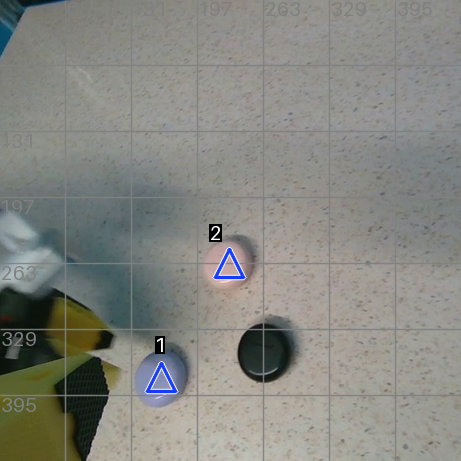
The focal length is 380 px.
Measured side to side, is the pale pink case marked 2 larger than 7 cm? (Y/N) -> N
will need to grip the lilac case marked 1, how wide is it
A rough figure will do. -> 5 cm
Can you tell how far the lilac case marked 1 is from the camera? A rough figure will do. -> 34 cm
